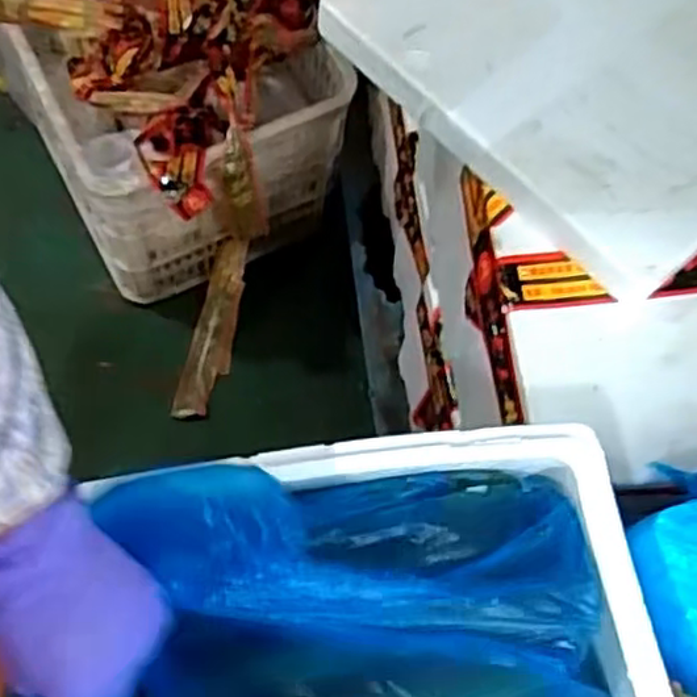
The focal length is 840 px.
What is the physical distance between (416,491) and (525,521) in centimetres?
7.4

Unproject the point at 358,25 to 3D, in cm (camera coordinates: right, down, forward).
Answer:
(0.5, -31.8, 91.4)

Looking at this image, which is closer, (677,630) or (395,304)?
(677,630)

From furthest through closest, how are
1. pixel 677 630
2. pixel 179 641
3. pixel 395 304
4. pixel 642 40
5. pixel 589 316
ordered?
pixel 395 304, pixel 642 40, pixel 589 316, pixel 677 630, pixel 179 641

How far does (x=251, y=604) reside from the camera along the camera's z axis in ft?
1.527

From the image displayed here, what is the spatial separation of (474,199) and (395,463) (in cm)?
39.5

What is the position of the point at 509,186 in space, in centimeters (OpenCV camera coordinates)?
(14.9, -14.8, 85.7)

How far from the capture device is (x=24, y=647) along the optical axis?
1.258 feet

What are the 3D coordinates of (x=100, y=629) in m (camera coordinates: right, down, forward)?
(-0.124, 0.140, 0.396)

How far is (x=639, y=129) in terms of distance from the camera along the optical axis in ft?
2.828

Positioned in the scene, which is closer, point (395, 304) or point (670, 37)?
point (670, 37)

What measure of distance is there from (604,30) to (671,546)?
0.547 meters

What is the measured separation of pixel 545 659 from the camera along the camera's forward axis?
1.672 feet

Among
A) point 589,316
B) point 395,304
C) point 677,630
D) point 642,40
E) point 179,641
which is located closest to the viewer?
point 179,641

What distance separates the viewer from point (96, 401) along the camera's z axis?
139.1cm

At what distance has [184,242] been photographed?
1.391 metres

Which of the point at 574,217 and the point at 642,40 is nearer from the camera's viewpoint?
the point at 574,217

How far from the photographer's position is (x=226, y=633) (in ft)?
1.640

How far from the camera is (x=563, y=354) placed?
0.796 metres

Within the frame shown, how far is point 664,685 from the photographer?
1.767 ft

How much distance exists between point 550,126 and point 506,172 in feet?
0.187

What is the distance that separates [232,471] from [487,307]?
0.436m

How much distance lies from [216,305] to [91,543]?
1061 millimetres
